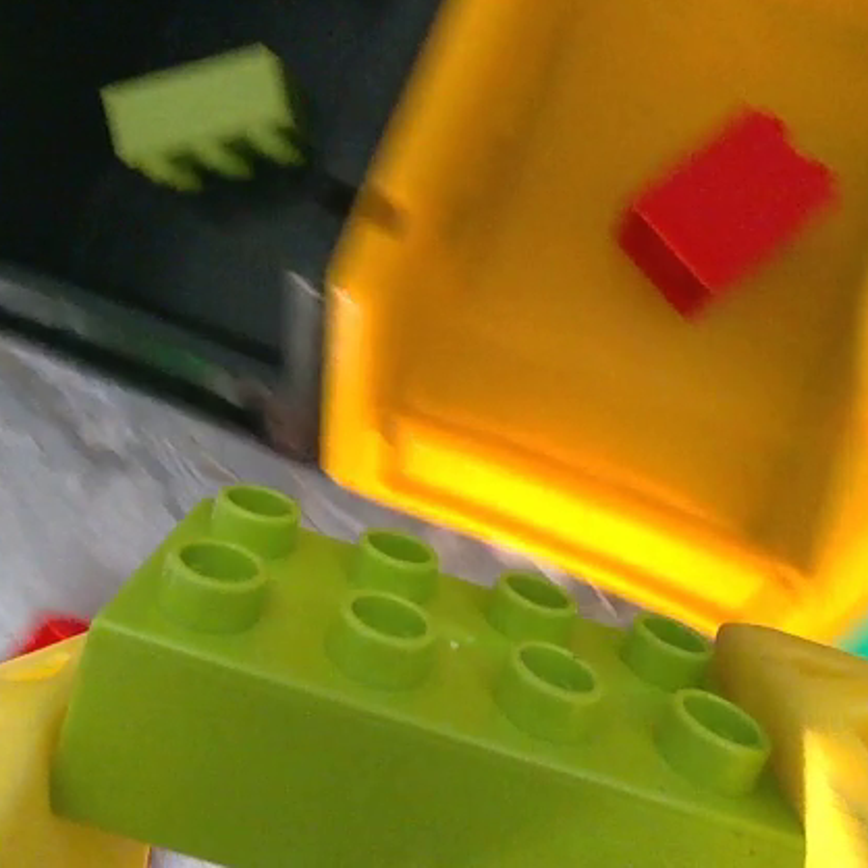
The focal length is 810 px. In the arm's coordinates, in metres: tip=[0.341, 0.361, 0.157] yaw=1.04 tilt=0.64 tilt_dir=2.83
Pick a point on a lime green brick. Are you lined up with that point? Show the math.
Lime green brick: at (300, 696)
Where the gripper would land, going straight down: (429, 677)
Gap right in the image ~ -0.004 m
Gap up in the image ~ 0.005 m, ignoring height (the point only appears below the landing spot because of the viewpoint)
Image right, in the arm's axes = (cos(yaw), sin(yaw)) = (cos(1.04), sin(1.04)) = (0.506, 0.862)
Image up, in the arm's axes = (-sin(yaw), cos(yaw)) = (-0.862, 0.506)
Move = gap right * image right + gap up * image up = -0.004 * (0.506, 0.862) + 0.005 * (-0.862, 0.506) = (-0.006, -0.001) m
New position = tip + move = (0.341, 0.361) + (-0.006, -0.001) = (0.335, 0.360) m
Distance to move = sqrt((-0.006)**2 + (-0.001)**2) = 0.006 m
Lined up (within 0.02 m)? 0.006 < 0.02, so yes
